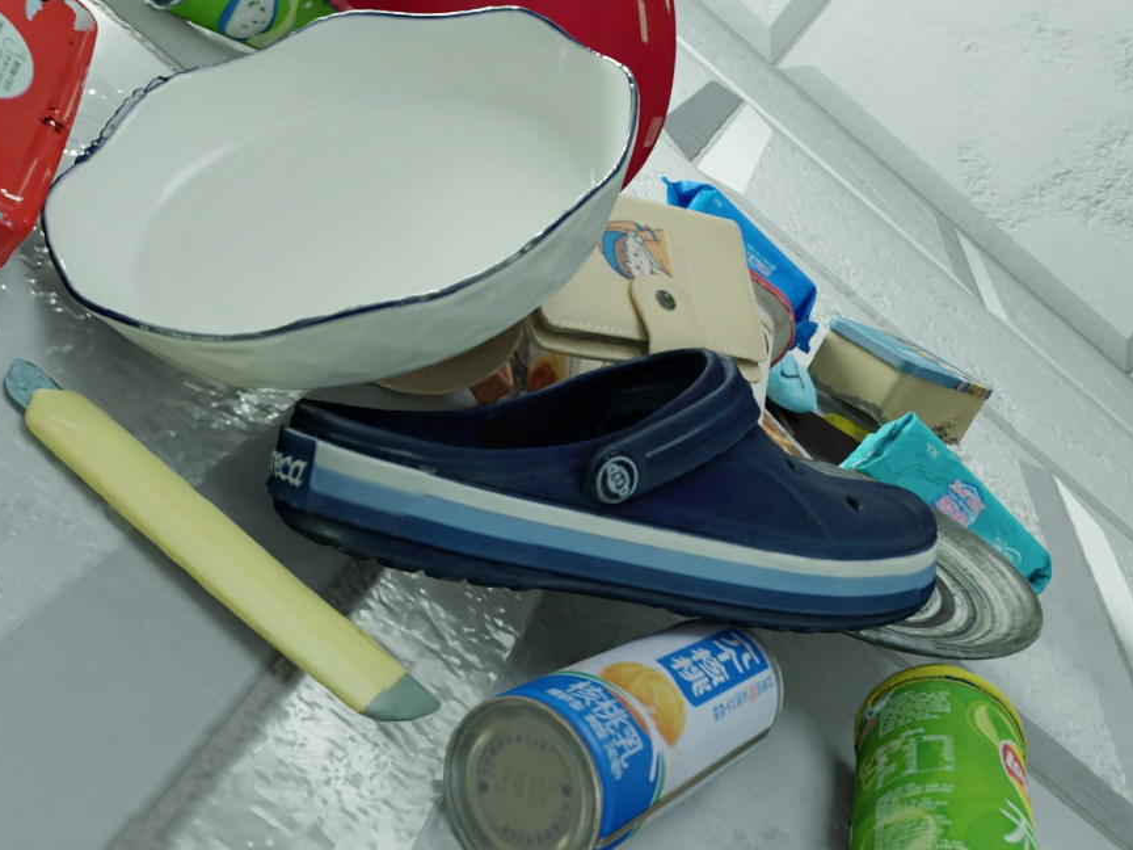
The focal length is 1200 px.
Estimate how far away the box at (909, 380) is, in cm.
93.7
